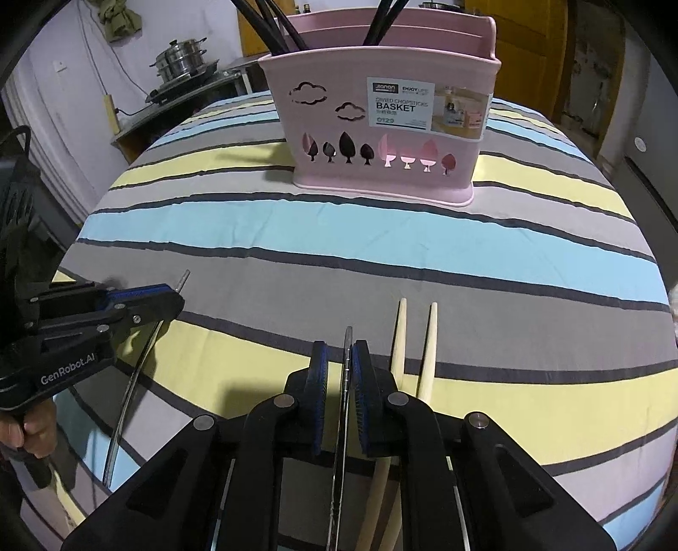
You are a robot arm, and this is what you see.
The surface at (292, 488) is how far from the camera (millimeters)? roughly 92 mm
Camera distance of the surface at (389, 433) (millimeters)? roughly 67 mm
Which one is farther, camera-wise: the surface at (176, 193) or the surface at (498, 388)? the surface at (176, 193)
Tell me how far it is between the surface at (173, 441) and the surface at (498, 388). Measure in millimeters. roughly 134 mm
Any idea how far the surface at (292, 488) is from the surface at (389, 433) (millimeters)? roughly 66 mm
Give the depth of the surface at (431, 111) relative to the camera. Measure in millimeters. roughly 119 mm
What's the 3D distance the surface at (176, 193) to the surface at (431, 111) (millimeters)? roughly 245 mm
